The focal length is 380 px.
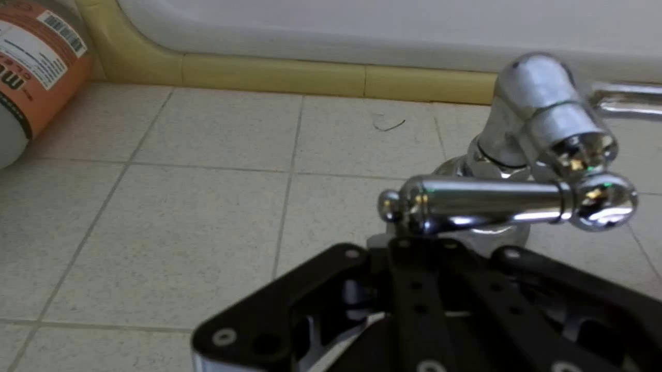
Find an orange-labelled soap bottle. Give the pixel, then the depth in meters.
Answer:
(41, 67), 0.238 meters

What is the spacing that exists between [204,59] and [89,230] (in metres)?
0.167

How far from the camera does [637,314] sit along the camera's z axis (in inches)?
3.66

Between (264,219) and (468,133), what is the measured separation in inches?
6.87

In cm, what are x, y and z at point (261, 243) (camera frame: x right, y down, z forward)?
(-4.2, 3.2, 21.9)

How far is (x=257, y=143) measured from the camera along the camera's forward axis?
0.905ft

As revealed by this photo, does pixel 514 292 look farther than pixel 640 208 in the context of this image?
No

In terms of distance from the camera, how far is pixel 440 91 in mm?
322

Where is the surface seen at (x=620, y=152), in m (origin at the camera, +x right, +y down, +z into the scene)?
(0.220, -0.027, 0.291)

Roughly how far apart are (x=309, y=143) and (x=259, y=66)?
0.296 feet

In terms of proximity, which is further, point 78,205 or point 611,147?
point 78,205

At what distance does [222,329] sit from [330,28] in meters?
0.284

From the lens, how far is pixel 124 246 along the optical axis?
0.213 meters

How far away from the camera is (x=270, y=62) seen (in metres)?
0.319

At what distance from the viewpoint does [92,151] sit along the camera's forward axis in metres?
0.262

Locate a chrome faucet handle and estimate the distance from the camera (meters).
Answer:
[491,201], 0.119 meters

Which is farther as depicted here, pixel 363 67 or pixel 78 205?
pixel 363 67

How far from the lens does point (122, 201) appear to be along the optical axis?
0.234 meters

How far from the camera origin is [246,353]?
8.4cm
